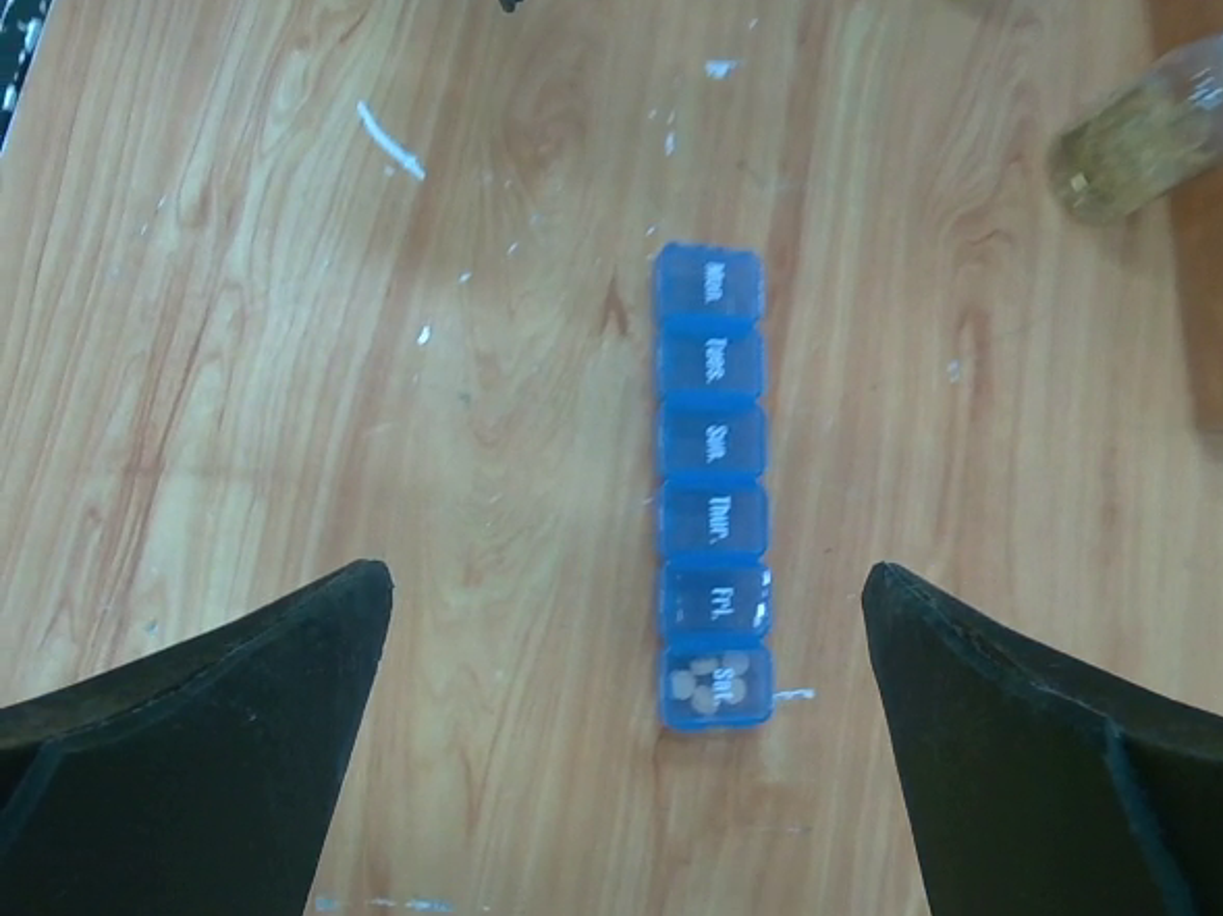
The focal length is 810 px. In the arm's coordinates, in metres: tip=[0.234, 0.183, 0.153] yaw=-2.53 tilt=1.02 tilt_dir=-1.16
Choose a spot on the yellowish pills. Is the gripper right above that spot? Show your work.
Yellowish pills: at (702, 701)
Where the gripper would land: (511, 581)
Gap right in the picture ≈ 0.062 m
Gap up in the picture ≈ -0.040 m
Picture right, in the arm's axes = (cos(yaw), sin(yaw)) = (cos(-2.53), sin(-2.53)) = (-0.819, -0.574)
Picture up, in the arm's axes = (-sin(yaw), cos(yaw)) = (0.574, -0.819)
Move = gap right · picture right + gap up · picture up = 0.062 · (-0.819, -0.574) + (-0.040) · (0.574, -0.819) = (-0.074, -0.003) m
Goal = tip + move = (0.234, 0.183) + (-0.074, -0.003) = (0.160, 0.180) m
Length of the move = √((-0.074)² + (-0.003)²) = 0.074 m
Lined up (within 0.02 m)? 0.074 ≥ 0.02, so no
